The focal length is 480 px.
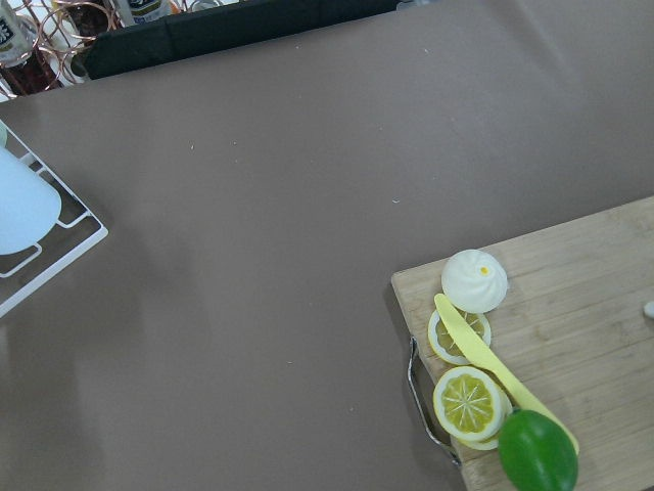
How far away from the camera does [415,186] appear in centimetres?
51.7

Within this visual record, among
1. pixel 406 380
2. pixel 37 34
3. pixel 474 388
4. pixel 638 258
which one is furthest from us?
pixel 37 34

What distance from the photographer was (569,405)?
417 millimetres

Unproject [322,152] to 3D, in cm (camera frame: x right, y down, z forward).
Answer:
(-0.6, -10.6, 53.0)

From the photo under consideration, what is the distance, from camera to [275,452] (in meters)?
0.41

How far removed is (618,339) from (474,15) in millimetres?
433

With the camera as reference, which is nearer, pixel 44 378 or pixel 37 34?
pixel 44 378

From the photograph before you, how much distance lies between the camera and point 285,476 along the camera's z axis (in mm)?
402

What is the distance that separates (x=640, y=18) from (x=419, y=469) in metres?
0.63

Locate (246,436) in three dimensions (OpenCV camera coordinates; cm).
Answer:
(-7.0, 16.3, 41.4)

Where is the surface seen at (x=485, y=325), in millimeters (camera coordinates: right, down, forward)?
(146, 71, 438)

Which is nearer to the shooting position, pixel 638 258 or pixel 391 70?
pixel 638 258

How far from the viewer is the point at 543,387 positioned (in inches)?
16.62

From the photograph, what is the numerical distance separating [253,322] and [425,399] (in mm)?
173

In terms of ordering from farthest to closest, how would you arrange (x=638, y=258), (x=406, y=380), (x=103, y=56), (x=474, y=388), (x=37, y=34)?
(x=37, y=34)
(x=103, y=56)
(x=638, y=258)
(x=406, y=380)
(x=474, y=388)

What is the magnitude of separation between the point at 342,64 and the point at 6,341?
0.47 m

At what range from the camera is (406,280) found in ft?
1.50

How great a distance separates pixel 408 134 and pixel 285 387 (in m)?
0.31

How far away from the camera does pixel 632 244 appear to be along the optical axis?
1.576ft

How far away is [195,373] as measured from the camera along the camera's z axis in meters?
0.43

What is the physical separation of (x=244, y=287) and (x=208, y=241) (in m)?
0.06

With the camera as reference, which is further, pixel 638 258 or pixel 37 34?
pixel 37 34

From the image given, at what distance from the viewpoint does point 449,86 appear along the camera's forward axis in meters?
0.57
